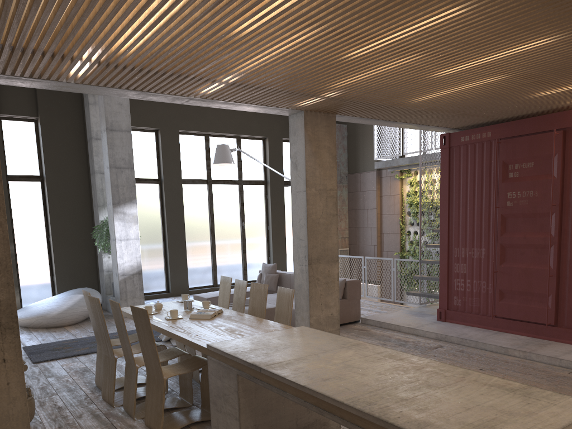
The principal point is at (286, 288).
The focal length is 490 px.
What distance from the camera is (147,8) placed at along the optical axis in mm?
3061

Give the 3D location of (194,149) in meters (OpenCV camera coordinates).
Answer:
(-2.43, -3.70, 13.04)

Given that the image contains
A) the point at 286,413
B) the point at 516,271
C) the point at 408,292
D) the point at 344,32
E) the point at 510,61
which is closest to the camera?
the point at 344,32

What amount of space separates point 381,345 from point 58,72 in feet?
17.5

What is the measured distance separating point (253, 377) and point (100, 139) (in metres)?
9.01

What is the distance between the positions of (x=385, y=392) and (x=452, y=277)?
5.79 m

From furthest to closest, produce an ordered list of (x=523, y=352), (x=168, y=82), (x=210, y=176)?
(x=210, y=176), (x=523, y=352), (x=168, y=82)

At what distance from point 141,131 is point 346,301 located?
713 centimetres

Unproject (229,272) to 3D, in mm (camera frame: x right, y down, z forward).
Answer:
(-1619, -457, 13985)

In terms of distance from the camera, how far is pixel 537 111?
22.1ft

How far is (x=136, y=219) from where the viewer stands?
10.1 metres

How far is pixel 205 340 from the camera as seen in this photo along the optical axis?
4352 millimetres

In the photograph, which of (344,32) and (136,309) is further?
(136,309)

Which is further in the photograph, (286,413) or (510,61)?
(510,61)

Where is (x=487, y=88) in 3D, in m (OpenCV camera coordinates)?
(2.20, -2.18, 5.35)

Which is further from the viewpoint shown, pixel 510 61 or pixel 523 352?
pixel 523 352

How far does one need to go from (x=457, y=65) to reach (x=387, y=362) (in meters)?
2.92

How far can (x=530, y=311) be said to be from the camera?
7.04m

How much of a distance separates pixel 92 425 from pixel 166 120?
31.0 feet

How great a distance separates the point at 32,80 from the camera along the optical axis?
4.48m

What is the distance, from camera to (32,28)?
11.2 ft

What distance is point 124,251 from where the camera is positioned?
10064 mm

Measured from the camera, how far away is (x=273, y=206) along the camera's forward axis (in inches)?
567
